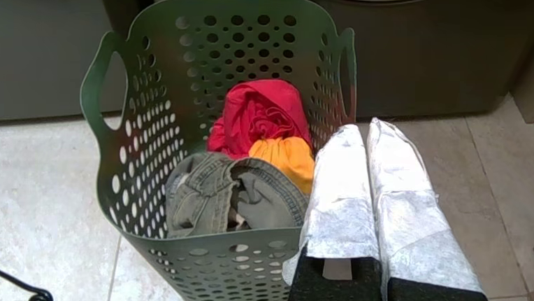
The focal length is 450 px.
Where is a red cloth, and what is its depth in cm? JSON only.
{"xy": [261, 106], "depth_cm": 76.3}
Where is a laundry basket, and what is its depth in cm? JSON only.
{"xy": [209, 43], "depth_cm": 72.0}
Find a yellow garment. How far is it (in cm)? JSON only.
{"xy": [284, 152], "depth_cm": 75.0}
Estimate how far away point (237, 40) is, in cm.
73.5
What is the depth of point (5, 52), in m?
0.745
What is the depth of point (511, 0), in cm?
75.5
